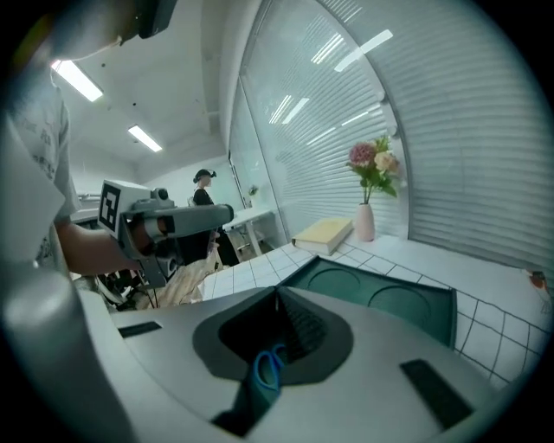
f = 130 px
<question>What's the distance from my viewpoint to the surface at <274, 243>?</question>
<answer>approximately 81.3 in</answer>
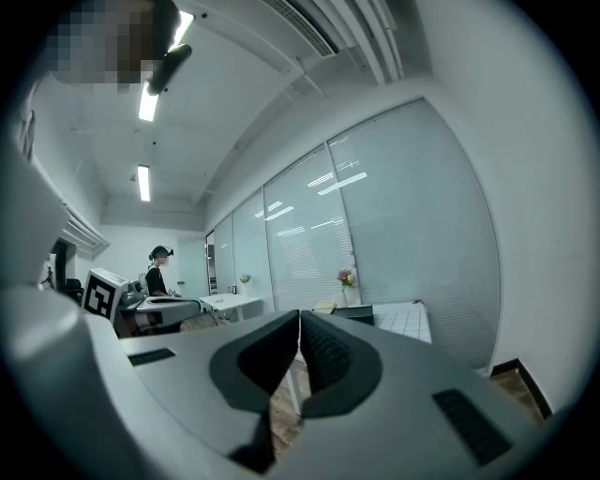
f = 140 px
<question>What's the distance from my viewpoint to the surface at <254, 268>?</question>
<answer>approximately 82.1 in</answer>
